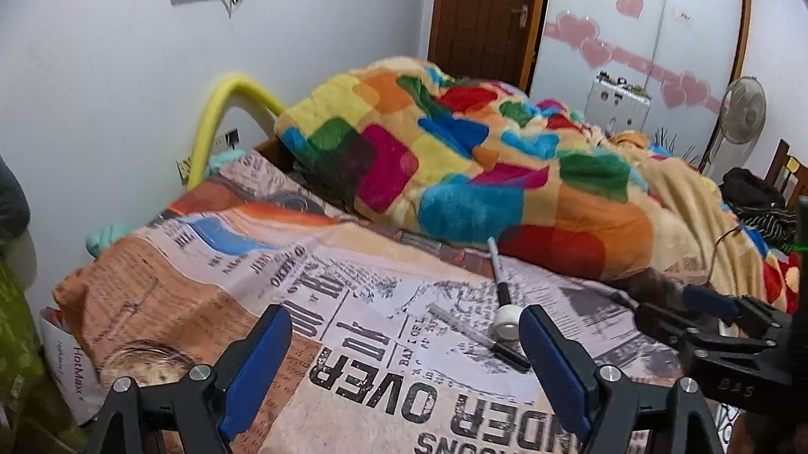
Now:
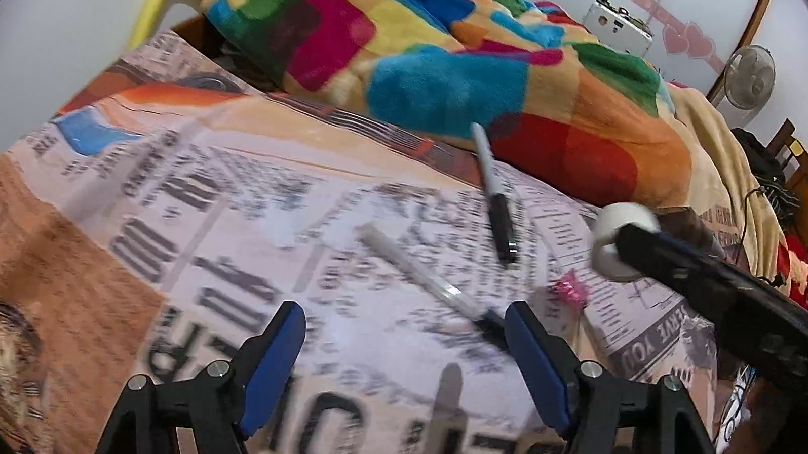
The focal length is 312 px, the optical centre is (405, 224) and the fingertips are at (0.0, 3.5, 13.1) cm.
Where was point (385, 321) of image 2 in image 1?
[444, 349]
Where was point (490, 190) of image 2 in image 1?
[498, 280]
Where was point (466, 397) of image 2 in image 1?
[487, 384]
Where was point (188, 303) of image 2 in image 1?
[337, 346]
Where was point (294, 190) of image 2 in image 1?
[388, 286]
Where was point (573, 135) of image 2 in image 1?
[557, 233]
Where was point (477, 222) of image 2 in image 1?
[491, 298]
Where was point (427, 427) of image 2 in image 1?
[467, 398]
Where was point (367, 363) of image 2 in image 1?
[436, 369]
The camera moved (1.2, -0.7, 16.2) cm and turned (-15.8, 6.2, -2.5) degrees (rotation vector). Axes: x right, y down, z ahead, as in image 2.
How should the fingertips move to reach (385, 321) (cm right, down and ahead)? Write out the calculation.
Same point in image 1: (444, 349)
Lens distortion: too large to triangulate
Depth by eye ≈ 14.6 cm
Right of the camera ≈ -0.9 cm
Down from the camera ≈ 4.7 cm
From the fingertips = (right, down, depth) - fingertips = (-0.9, 4.7, 14.6) - (0.0, 3.5, 13.1) = (-0.9, 1.2, 1.5) cm
Between the fingers? maybe
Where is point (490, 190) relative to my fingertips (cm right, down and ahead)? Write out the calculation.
Same point in image 1: (498, 280)
Lens distortion: too large to triangulate
Depth by eye ≈ 20.2 cm
Right of the camera ≈ 5.7 cm
Down from the camera ≈ -2.3 cm
From the fingertips = (right, down, depth) - fingertips = (5.7, -2.3, 20.2) - (0.0, 3.5, 13.1) = (5.7, -5.8, 7.1) cm
Between the fingers? no
